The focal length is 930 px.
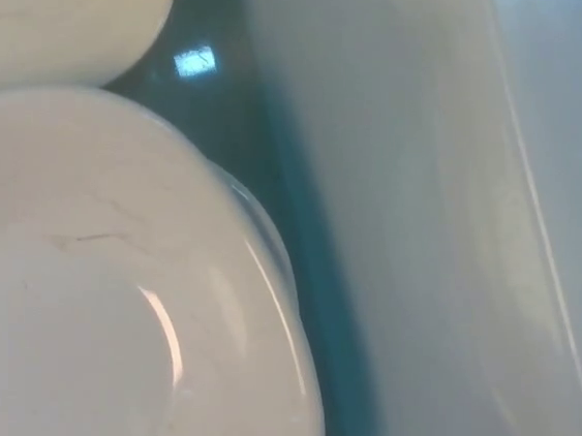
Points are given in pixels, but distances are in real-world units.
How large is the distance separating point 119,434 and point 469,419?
0.10 metres

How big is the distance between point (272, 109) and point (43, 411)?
10.2cm

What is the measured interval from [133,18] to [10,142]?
5.2 cm

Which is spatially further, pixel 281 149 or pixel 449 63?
pixel 281 149

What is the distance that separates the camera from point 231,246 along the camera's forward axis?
235 mm

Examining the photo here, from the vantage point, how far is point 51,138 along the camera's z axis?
0.739ft

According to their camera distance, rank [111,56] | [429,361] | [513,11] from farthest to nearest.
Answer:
[111,56]
[429,361]
[513,11]

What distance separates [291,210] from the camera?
27.7 cm

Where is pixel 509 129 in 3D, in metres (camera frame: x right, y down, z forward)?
(0.033, -0.013, 0.139)

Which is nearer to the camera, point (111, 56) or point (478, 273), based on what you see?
point (478, 273)

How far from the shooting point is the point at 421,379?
0.699ft

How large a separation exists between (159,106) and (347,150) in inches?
2.93

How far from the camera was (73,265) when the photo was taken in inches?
9.65

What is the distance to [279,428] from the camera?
23.4cm

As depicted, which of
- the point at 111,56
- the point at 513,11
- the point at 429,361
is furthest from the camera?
the point at 111,56

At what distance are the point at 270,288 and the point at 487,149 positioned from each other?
99 millimetres

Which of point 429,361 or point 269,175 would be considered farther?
point 269,175

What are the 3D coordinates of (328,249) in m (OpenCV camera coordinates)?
(0.010, 0.009, 0.262)

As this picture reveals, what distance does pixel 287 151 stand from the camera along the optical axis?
0.895 feet

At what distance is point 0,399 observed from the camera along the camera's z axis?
246 millimetres

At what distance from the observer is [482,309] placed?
0.17m

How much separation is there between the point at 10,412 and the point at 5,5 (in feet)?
0.34

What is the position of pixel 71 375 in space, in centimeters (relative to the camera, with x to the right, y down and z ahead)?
(-5.5, 4.0, 24.8)
